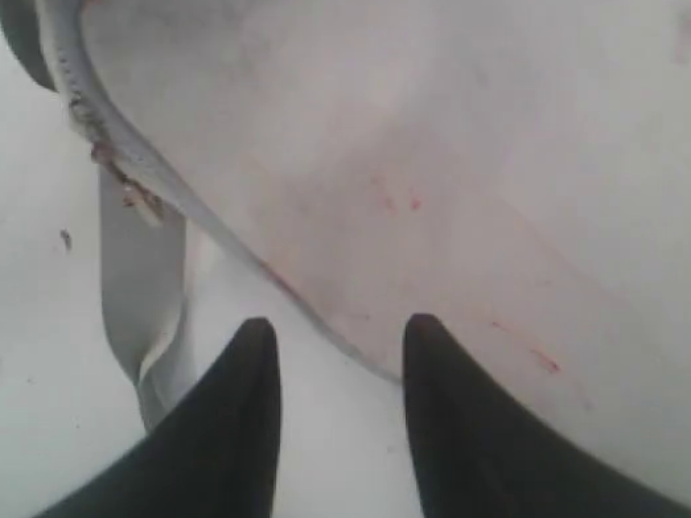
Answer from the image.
<question>Quick one: depth of pixel (93,389)?
A. 315 millimetres
B. 593 millimetres
C. 167 millimetres</question>
<answer>A.</answer>
<question>distance from pixel (114,290) to pixel (168,234)?
A. 38 millimetres
B. 55 millimetres</question>
<answer>A.</answer>
<question>Estimate the distance from the camera to pixel (534,82).
A. 126 millimetres
B. 392 millimetres
C. 269 millimetres
D. 184 millimetres</question>
<answer>C.</answer>
<question>How much distance separates the camera from pixel (31,496)?
A. 592 millimetres
B. 315 millimetres</question>
<answer>B.</answer>
<question>Depth comparison between pixel (114,130) and pixel (168,234): which is farther?
A. pixel (168,234)
B. pixel (114,130)</question>
<answer>A.</answer>
<question>How far is pixel (93,389) to pixel (534,82)?
A. 245 millimetres
B. 163 millimetres
C. 108 millimetres
D. 368 millimetres</question>
<answer>A.</answer>
<question>Camera-to-pixel (336,436) range?
A. 300 millimetres
B. 173 millimetres</question>
<answer>A.</answer>
